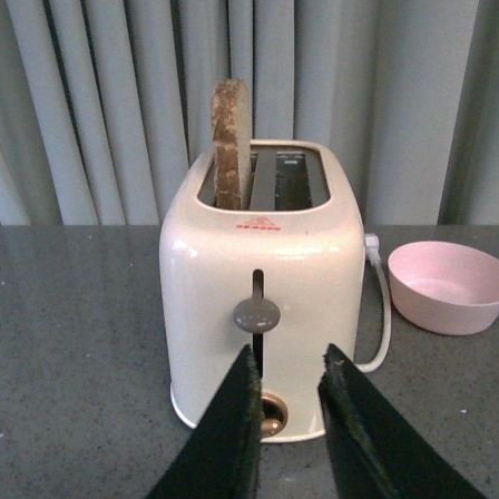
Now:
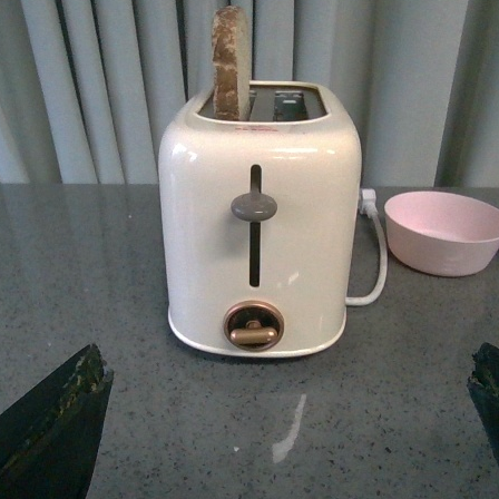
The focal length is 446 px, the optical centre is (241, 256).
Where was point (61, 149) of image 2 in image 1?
[62, 193]
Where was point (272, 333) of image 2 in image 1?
[276, 425]
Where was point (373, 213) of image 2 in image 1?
[376, 261]
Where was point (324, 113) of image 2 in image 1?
[327, 193]
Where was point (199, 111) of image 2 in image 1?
[200, 192]
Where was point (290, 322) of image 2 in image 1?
[294, 411]
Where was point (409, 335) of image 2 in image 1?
[414, 408]
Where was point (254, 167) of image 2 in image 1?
[256, 272]
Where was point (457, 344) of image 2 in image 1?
[463, 418]
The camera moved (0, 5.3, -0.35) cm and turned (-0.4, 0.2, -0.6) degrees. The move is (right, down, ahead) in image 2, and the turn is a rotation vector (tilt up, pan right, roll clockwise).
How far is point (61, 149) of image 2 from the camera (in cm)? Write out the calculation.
Same point in image 1: (62, 193)
Lens distortion: small
With the camera's turn undone = (62, 193) rotated by (0.4, -0.2, 0.6) degrees = (61, 188)
Disparity in y = 188 - 149 = 39 px
Pixels from centre = 188 - 256 = -68 px
Depth = (focal length * move down - pixels from centre * move ahead) / disparity = (446 * 5.3 - (-68) * (-0.35)) / 39 = (2363.8 - 23.8) / 39 = 2340 / 39 = 60.0 cm
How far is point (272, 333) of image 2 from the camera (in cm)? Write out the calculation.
Same point in image 1: (276, 425)
Lens distortion: small
With the camera's turn undone = (276, 425) rotated by (0.4, -0.2, 0.6) degrees = (273, 422)
Disparity in y = 422 - 333 = 89 px
Pixels from centre = 422 - 256 = 166 px
Depth = (focal length * move down - pixels from centre * move ahead) / disparity = (446 * 5.3 - 166 * (-0.35)) / 89 = (2363.8 - (-58.1)) / 89 = 2421.9 / 89 = 27.2 cm
